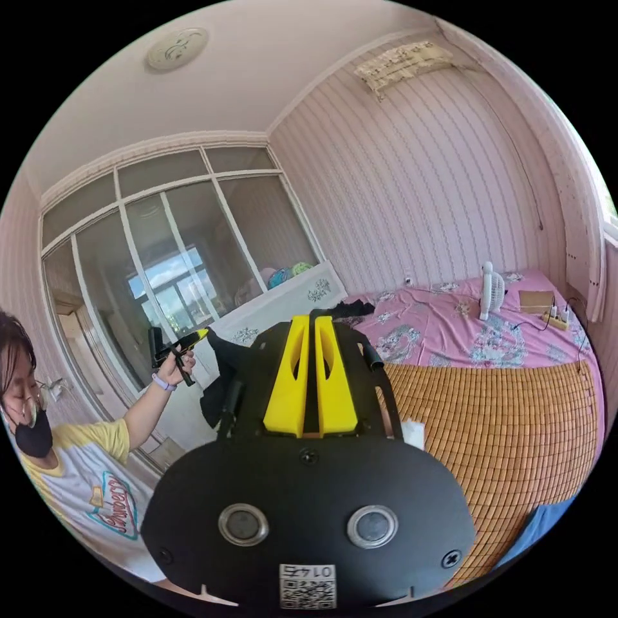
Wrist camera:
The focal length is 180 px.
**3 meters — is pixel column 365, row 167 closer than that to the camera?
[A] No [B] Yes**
[B]

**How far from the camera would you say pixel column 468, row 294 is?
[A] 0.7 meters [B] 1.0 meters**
[B]

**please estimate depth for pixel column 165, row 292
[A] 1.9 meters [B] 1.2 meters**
[B]

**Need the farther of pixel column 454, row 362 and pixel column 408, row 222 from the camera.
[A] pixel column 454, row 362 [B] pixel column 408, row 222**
[B]

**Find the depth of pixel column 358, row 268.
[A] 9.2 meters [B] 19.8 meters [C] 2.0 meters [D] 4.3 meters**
[C]

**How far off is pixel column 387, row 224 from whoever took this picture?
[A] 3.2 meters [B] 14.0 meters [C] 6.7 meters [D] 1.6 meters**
[D]

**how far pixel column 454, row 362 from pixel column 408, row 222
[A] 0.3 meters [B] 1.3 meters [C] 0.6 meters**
[B]

